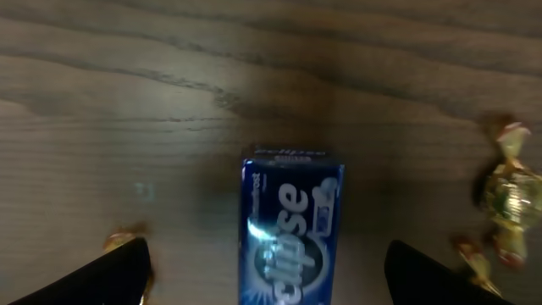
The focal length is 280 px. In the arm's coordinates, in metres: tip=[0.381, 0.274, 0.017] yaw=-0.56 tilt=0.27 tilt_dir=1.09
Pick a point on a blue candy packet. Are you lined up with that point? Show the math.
Blue candy packet: at (289, 224)
Going straight down, the gripper lands at: (270, 236)
Error right in the image ≈ 0.006 m
Error up in the image ≈ 0.005 m
Image right, in the arm's axes = (cos(yaw), sin(yaw)) = (cos(-0.56), sin(-0.56)) = (0.847, -0.531)
Image up, in the arm's axes = (-sin(yaw), cos(yaw)) = (0.531, 0.847)
Move = error right · image right + error up · image up = 0.006 · (0.847, -0.531) + 0.005 · (0.531, 0.847) = (0.008, 0.001) m
Goal = tip + move = (0.381, 0.274) + (0.008, 0.001) = (0.389, 0.275) m
Distance to move = √(0.008² + 0.001²) = 0.008 m
Lined up (within 0.02 m)? 0.008 < 0.02, so yes
